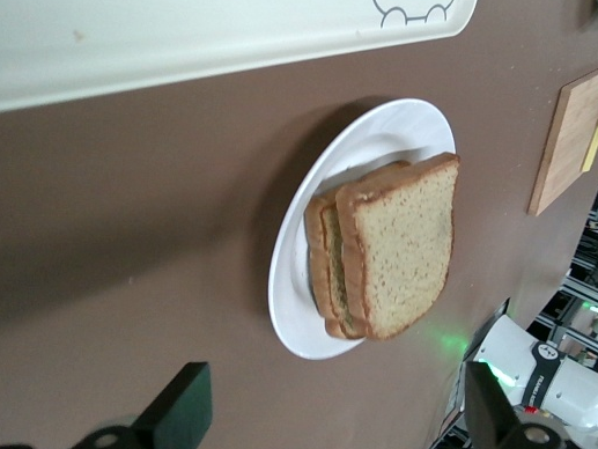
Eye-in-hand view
> which one's closer to the fingertips, the cream bear-print tray @ (106, 7) or the white plate @ (405, 129)?
cream bear-print tray
> For alignment with the gripper, which side of the frame should the bread slice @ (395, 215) be shifted toward?
left
> Taking the bread slice as the reference, is the cream bear-print tray @ (106, 7) farther or closer from the camera's point of view?
closer
